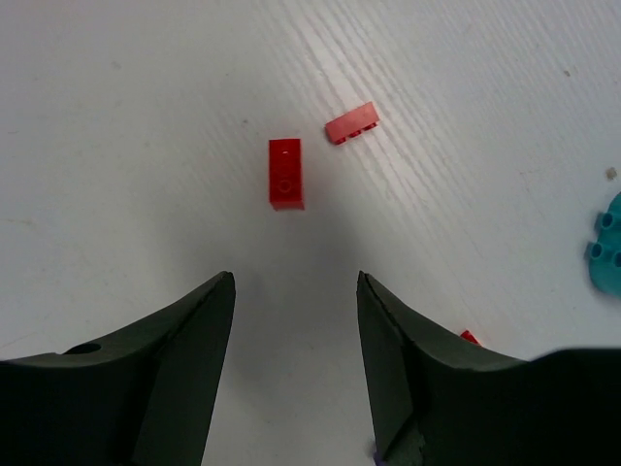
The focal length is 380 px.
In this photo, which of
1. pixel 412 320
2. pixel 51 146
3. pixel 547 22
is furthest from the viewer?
pixel 51 146

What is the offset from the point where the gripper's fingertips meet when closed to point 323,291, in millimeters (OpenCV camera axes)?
(14, 13, 62)

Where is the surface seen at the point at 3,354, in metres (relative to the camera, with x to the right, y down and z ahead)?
(-0.189, 0.071, 0.231)

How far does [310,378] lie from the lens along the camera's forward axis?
0.735 feet

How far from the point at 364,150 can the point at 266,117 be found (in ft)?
0.172

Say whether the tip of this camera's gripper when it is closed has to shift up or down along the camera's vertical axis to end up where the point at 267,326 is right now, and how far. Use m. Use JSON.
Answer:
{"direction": "down", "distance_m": 0.034}

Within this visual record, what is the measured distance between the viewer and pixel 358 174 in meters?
0.196

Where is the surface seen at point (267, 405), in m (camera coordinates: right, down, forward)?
(-0.026, 0.101, 0.230)

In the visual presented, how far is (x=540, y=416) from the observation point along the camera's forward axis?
38mm

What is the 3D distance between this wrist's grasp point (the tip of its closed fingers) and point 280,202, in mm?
49

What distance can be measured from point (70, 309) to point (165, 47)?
6.18 inches

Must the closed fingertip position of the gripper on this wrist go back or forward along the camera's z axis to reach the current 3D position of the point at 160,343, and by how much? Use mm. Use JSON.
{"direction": "back", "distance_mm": 69}

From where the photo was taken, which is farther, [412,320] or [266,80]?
[266,80]

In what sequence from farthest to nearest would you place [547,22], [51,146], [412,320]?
[51,146] → [547,22] → [412,320]

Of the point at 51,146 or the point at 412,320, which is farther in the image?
the point at 51,146

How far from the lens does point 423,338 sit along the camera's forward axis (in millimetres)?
84

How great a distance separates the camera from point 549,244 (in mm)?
199

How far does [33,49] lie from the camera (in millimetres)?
190

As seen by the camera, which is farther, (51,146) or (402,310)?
(51,146)

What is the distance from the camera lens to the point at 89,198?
0.675ft

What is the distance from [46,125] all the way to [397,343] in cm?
21.2

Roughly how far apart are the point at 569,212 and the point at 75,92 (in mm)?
262

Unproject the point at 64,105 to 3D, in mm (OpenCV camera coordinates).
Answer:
(-128, -69, 195)

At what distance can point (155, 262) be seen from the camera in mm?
212

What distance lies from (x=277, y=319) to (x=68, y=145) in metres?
0.146

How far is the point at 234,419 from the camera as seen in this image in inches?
9.18

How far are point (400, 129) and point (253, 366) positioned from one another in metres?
0.156
